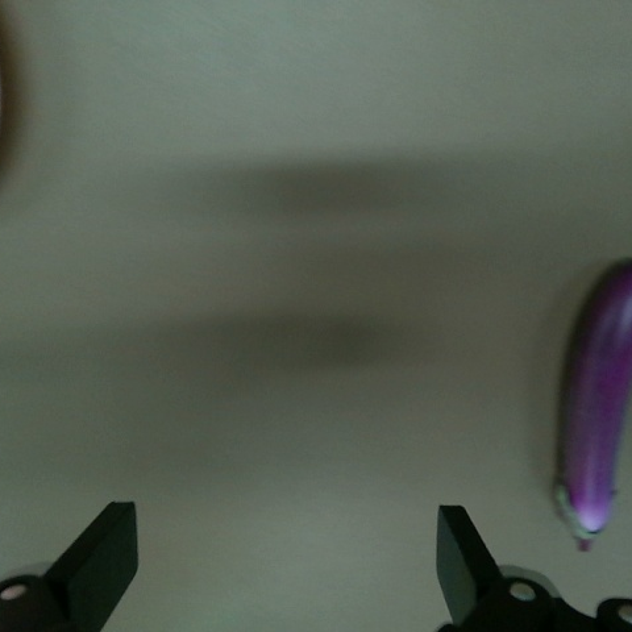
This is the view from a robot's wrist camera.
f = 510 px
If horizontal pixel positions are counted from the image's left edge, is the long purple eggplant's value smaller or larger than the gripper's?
Larger
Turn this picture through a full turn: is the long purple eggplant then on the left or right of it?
Right
